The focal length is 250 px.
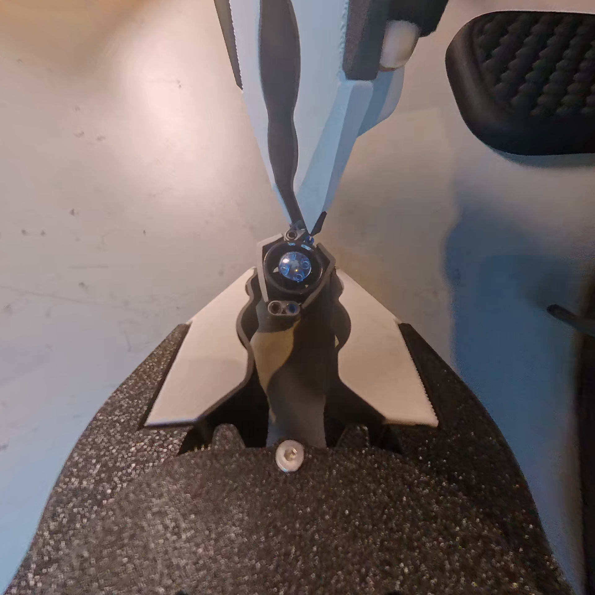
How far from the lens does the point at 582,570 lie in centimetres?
14.0

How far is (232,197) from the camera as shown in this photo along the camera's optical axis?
16.6 centimetres

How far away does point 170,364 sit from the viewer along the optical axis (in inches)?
3.04

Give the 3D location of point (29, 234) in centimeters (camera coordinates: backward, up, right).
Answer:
(-14.6, 3.7, -15.7)

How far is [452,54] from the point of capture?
0.205 meters

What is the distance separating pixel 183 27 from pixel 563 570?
0.431m

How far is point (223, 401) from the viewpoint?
0.067m

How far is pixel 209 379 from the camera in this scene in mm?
73

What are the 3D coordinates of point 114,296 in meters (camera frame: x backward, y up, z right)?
(-0.145, 0.001, -0.106)

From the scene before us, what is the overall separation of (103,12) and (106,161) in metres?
0.126

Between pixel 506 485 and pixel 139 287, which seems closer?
pixel 506 485

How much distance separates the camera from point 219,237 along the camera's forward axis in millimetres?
159

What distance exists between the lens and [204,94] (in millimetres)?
180

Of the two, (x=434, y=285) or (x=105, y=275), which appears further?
(x=434, y=285)

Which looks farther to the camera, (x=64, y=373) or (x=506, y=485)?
(x=64, y=373)

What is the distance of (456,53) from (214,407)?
0.304 m

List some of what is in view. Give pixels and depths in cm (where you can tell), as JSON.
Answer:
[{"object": "black mesh-textured cushion", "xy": [528, 81]}, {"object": "worktop", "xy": [112, 193], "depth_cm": 15.7}]

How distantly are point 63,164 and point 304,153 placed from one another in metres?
0.162
